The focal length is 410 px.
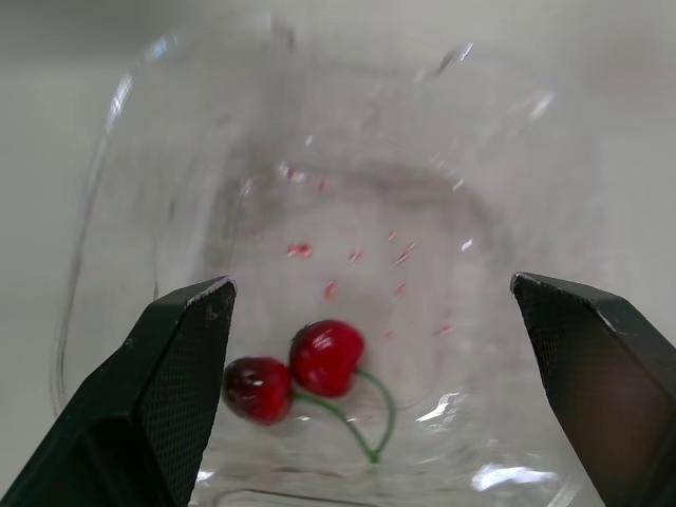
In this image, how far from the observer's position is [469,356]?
6.87 inches

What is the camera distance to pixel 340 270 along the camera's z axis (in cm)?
18.2

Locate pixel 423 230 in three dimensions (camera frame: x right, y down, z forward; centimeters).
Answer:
(3.7, -1.1, 18.6)

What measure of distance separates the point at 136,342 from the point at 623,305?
8.2 centimetres

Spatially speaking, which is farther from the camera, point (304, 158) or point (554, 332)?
point (304, 158)

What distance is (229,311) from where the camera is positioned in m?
0.098

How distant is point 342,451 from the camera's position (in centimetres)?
16.6

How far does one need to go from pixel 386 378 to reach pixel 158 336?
0.410 feet

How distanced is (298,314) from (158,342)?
0.114 metres

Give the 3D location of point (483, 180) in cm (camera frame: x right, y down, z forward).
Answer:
(6.6, -3.5, 19.0)

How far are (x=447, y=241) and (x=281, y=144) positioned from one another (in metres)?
0.088

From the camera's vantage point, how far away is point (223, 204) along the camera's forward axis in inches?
7.43

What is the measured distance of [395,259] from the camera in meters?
0.184

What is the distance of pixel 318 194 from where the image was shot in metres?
0.187

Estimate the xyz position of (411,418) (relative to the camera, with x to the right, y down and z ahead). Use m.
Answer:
(0.030, 0.068, 0.170)

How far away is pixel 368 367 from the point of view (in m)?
0.175

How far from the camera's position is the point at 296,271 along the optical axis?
0.181m

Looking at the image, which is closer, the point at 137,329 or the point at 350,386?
the point at 137,329

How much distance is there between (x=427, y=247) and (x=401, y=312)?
3.1 cm

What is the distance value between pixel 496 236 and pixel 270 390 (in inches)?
4.62
